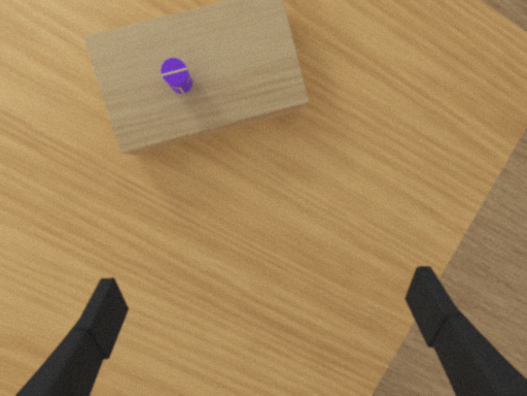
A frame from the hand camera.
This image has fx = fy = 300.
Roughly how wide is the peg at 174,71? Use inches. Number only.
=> 0.8
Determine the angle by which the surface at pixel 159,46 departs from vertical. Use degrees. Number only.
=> 90
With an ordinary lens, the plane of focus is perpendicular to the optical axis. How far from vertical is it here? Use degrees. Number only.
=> 83
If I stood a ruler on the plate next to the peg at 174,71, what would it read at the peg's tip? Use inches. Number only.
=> 1.2
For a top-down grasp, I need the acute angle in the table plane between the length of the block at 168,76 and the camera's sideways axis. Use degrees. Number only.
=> 16
